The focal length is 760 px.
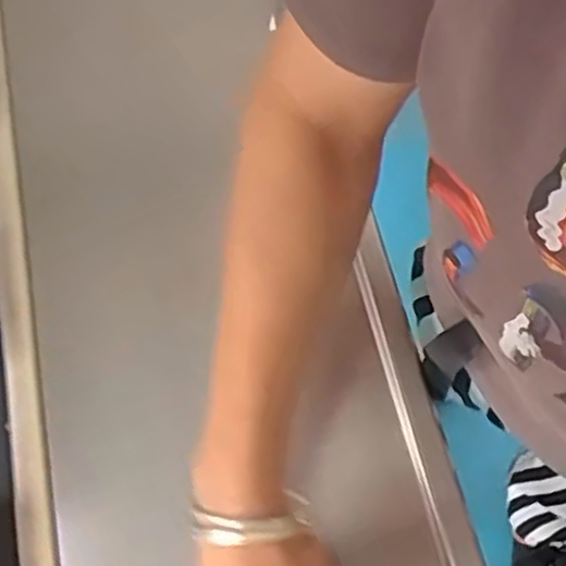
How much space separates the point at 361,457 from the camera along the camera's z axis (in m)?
0.86

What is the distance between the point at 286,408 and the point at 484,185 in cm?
19.9

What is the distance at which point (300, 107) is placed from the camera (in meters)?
0.38

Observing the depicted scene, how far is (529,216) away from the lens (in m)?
0.23

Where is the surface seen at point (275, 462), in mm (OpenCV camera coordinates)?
(-2, 88, 388)

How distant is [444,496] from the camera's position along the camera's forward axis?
49.8cm

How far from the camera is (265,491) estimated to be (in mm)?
382

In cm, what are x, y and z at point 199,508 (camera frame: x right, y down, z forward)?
(-3.8, 10.9, 38.4)

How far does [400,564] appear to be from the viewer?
835mm

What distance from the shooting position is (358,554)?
83.8 cm

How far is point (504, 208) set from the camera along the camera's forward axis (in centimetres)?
23.1

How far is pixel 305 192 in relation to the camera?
39.1 cm

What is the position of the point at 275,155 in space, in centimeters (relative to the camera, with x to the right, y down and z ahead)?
(-0.2, -6.5, 38.4)
